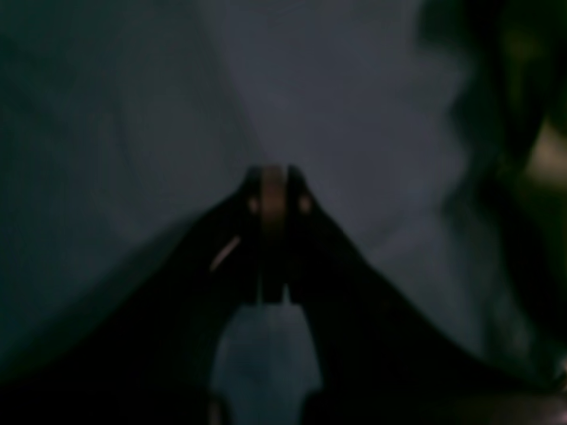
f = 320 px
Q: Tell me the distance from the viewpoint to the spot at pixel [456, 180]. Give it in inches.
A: It's roughly 6.3 inches from the lens.
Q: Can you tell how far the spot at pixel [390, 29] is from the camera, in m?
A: Roughly 0.137 meters.
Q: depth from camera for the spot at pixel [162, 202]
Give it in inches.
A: I'd estimate 4.6 inches.
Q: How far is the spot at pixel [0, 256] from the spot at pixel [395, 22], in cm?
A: Estimated: 17.4 centimeters.
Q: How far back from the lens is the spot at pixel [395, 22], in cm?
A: Close to 13.7 centimeters.
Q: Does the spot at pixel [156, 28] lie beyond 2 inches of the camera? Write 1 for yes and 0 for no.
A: 1
